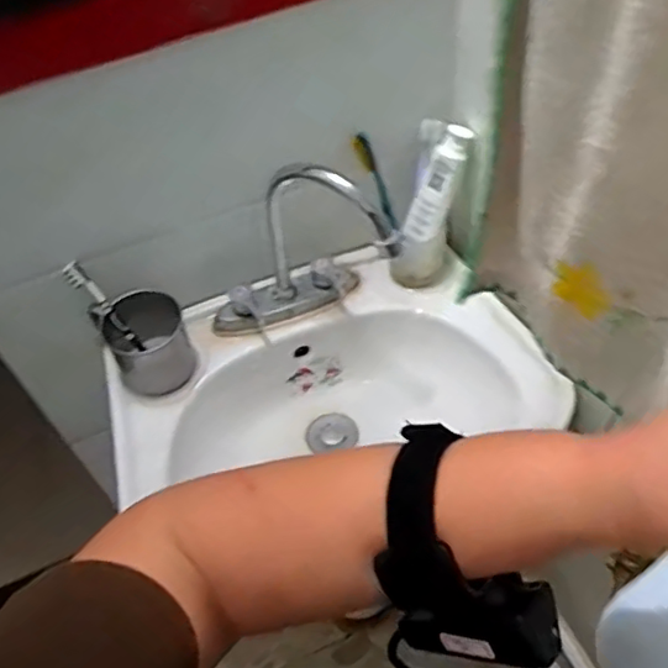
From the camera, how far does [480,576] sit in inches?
11.87

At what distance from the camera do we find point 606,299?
1.408ft

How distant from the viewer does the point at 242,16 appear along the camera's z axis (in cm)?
66.1

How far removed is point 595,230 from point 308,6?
1.340ft

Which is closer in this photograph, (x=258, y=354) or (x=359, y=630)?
(x=258, y=354)

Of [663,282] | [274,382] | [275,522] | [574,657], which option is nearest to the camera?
[275,522]

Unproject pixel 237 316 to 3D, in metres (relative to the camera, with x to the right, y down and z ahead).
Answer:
(-0.117, -0.021, 0.866)

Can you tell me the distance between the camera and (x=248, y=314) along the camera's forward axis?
0.858m

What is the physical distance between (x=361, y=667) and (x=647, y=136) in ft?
4.099

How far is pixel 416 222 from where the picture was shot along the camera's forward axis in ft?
2.783

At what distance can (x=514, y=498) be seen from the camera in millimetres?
274

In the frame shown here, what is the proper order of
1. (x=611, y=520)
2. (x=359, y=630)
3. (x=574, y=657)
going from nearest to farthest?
(x=611, y=520)
(x=574, y=657)
(x=359, y=630)

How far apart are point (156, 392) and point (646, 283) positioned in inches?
23.29

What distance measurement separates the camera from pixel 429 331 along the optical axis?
0.886 m

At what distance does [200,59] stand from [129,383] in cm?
38.1

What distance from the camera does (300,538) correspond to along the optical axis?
30.2 centimetres

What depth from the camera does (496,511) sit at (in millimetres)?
277

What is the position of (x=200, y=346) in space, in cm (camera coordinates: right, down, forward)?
(-16.2, 1.5, 86.9)

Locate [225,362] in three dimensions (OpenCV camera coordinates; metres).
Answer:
(-0.129, 0.034, 0.850)

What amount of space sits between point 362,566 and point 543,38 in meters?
0.285

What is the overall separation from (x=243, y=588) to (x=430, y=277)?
589 millimetres

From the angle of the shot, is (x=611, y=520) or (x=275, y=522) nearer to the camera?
(x=611, y=520)
